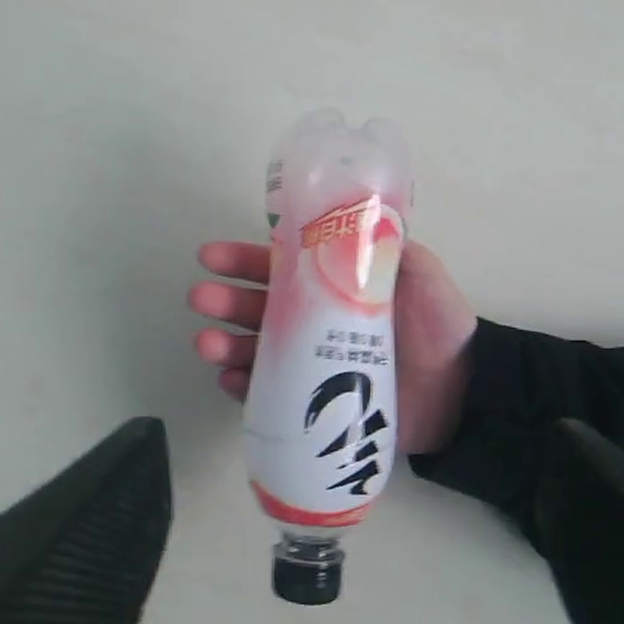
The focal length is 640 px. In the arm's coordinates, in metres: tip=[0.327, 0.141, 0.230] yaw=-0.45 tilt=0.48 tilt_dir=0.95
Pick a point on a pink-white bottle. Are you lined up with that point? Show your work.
Pink-white bottle: at (320, 415)
Spot straight below the gripper: (306, 397)
Error right in the picture: about -0.003 m
Error up in the picture: about 0.004 m
Picture right, in the arm's axes = (cos(yaw), sin(yaw)) = (cos(-0.45), sin(-0.45)) = (0.900, -0.435)
Picture up, in the arm's axes = (-sin(yaw), cos(yaw)) = (0.435, 0.900)
Move = error right * picture right + error up * picture up = -0.003 * (0.900, -0.435) + 0.004 * (0.435, 0.900) = (-0.001, 0.005) m
Goal = tip + move = (0.327, 0.141) + (-0.001, 0.005) = (0.326, 0.146) m
Length of the move = sqrt((-0.001)^2 + 0.005^2) = 0.005 m
Lined up (within 0.02 m)? 0.005 < 0.02, so yes
